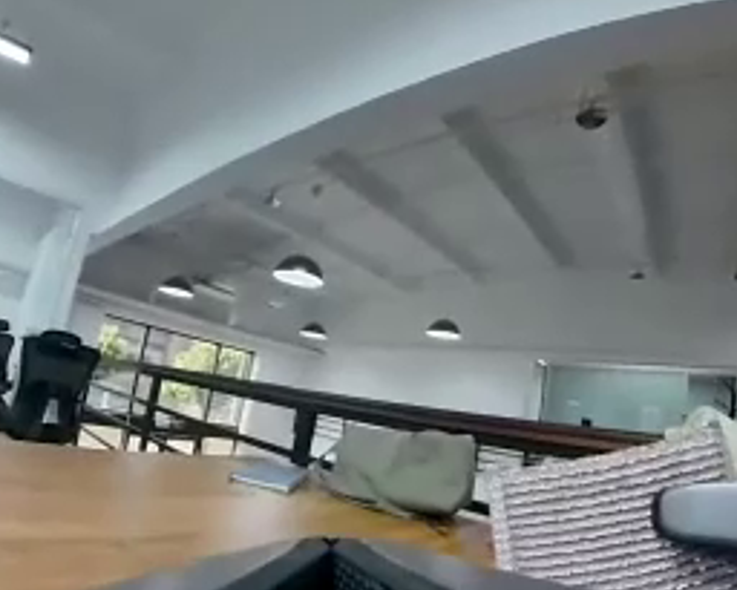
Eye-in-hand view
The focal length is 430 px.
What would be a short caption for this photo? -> Tilted view across an office desk
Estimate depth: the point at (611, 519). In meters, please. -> 0.18
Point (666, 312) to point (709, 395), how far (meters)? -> 1.21
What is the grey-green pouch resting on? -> The grey-green pouch is resting on the wooden table.
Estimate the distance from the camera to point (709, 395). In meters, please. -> 4.70
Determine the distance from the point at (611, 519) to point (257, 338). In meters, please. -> 6.05
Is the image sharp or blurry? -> Somewhat blurry
